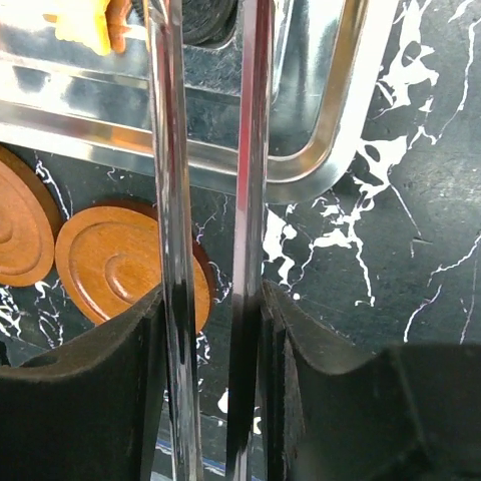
Viewing the camera frame correctly, on which side of the gripper is the yellow sweet, right or left?
left
With pixel x growing to the right, is the yellow sweet's x-coordinate larger or smaller than the gripper's in the camera image?
smaller
